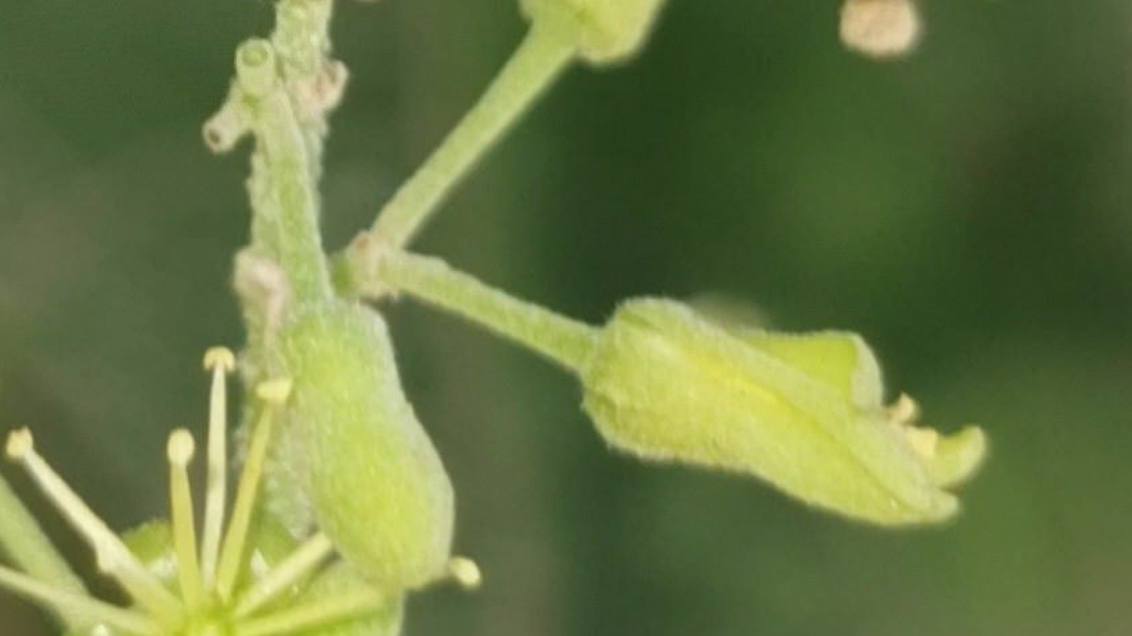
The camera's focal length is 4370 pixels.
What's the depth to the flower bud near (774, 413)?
About 113 millimeters.
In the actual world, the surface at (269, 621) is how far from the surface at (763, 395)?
Just about 14 millimeters.
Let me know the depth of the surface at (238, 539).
It's 113 millimeters away.
